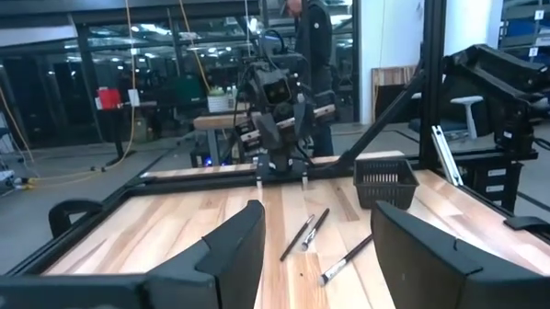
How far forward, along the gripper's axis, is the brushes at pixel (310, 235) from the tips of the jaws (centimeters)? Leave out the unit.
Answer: 31.1
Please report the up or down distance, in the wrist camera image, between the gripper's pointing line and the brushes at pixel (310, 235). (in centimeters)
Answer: 21.8 down
